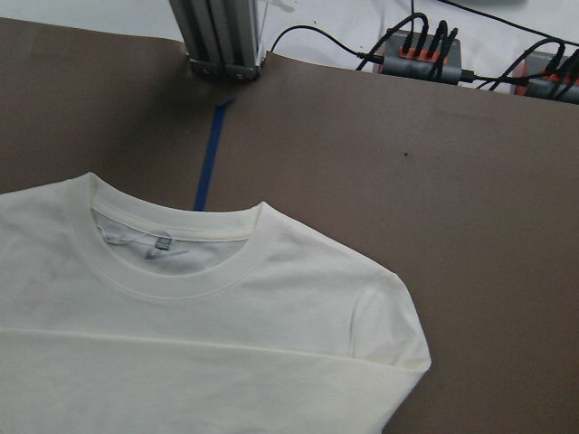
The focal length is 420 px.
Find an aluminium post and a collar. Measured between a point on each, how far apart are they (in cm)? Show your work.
Aluminium post: at (217, 36), depth ≈ 35.2 cm
Collar: at (181, 245), depth ≈ 38.5 cm
Difference in the image plane ≈ 18.3 cm
Depth difference = 38.5 - 35.2 = 3.3 cm
Distance = √(difference in the image plane² + depth difference²) = √(18.3² + 3.3²) = 18.6 cm
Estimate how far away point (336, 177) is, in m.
0.40
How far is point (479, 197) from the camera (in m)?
0.40
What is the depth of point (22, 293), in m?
0.38
